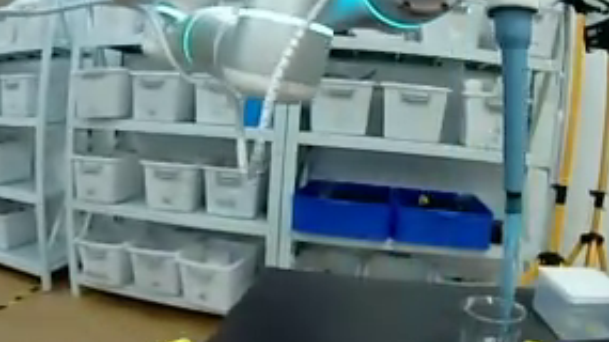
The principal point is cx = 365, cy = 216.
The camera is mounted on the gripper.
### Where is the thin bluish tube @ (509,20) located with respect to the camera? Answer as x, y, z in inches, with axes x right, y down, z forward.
(2.5, -2.9, 6.9)

